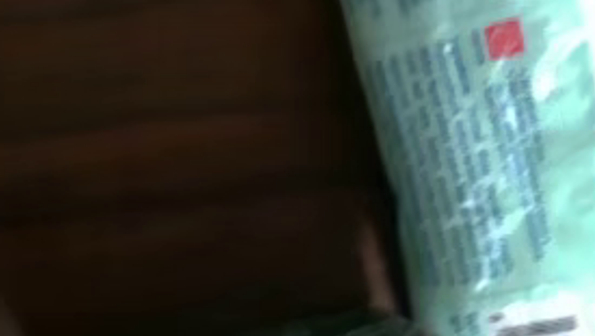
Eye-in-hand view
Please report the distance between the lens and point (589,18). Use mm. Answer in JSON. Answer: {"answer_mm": 100}
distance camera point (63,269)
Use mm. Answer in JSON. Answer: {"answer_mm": 115}
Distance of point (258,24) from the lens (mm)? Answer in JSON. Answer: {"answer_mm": 127}
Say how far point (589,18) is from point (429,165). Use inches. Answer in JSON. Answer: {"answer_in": 1.2}
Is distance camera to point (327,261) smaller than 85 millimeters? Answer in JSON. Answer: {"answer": false}
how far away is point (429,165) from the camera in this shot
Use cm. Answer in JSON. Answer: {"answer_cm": 11.2}
